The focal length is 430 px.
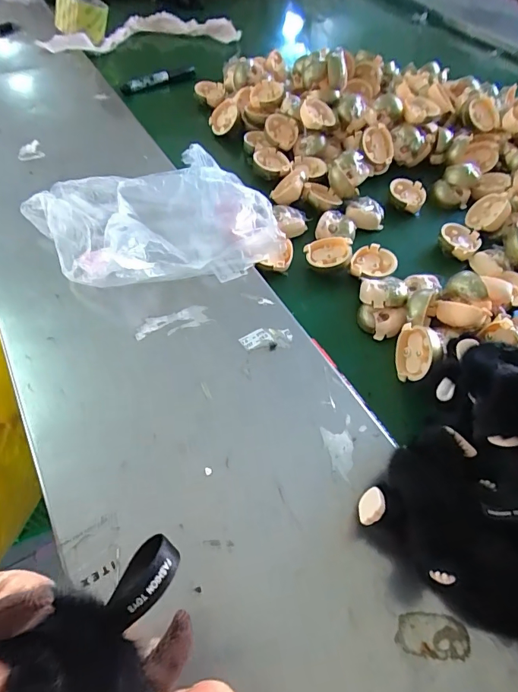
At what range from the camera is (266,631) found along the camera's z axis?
0.828 feet

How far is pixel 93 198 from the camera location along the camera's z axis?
1.526ft

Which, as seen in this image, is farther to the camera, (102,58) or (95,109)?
(102,58)

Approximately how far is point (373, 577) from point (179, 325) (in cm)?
24.9

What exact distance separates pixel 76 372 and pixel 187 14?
0.872 metres

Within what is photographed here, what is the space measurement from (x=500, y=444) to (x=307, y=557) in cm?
14.3

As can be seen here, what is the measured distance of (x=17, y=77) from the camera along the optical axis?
2.458 ft

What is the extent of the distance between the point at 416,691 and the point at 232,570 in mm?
121

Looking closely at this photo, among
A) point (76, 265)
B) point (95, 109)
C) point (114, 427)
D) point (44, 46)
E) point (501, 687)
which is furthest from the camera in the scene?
point (44, 46)

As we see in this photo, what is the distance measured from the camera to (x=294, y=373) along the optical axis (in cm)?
36.1

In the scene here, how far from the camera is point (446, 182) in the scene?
1.833ft

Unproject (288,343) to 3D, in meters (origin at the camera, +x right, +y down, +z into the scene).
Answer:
(0.026, -0.002, 0.384)

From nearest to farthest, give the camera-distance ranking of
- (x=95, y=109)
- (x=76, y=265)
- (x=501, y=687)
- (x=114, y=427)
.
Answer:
1. (x=501, y=687)
2. (x=114, y=427)
3. (x=76, y=265)
4. (x=95, y=109)

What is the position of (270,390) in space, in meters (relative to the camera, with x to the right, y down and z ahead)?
(0.009, 0.036, 0.349)

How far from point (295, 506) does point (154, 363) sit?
165mm

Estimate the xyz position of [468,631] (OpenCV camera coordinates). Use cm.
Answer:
(12.7, 17.3, 25.9)

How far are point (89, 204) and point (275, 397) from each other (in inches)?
11.97

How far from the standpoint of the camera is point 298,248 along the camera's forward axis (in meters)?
0.485

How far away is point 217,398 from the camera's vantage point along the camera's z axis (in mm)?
347

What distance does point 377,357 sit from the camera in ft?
1.370

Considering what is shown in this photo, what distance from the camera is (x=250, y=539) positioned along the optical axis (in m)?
0.282

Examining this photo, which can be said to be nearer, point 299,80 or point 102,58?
point 299,80

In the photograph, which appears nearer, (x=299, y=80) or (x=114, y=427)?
(x=114, y=427)
